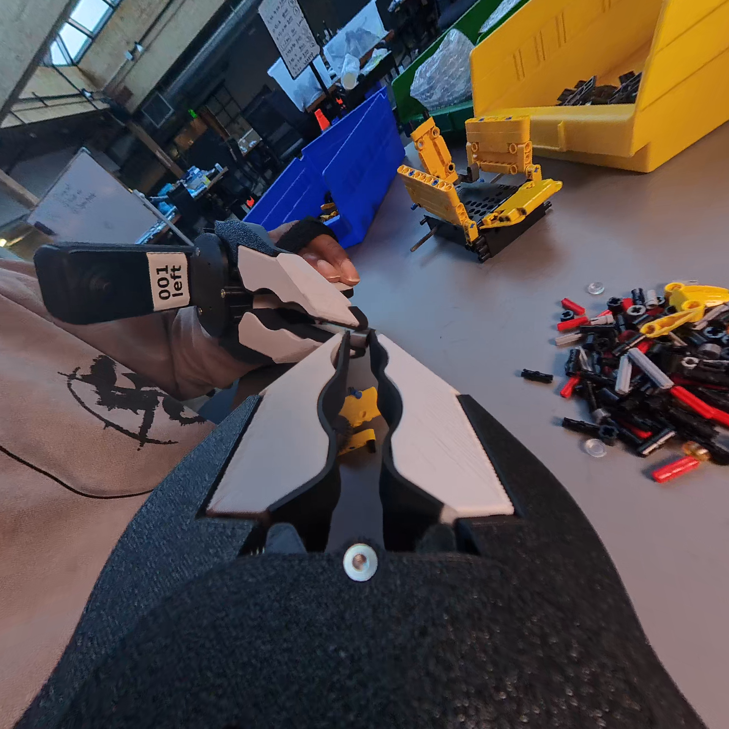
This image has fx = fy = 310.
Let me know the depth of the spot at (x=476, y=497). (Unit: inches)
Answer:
I'd estimate 2.6 inches.
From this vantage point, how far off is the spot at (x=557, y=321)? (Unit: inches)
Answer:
Depth: 7.7 inches.
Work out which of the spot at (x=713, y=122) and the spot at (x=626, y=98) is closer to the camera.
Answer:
The spot at (x=713, y=122), by the look of it.
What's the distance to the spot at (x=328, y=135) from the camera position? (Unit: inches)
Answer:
23.1 inches or so.
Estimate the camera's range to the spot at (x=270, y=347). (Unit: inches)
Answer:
I'd estimate 7.4 inches.
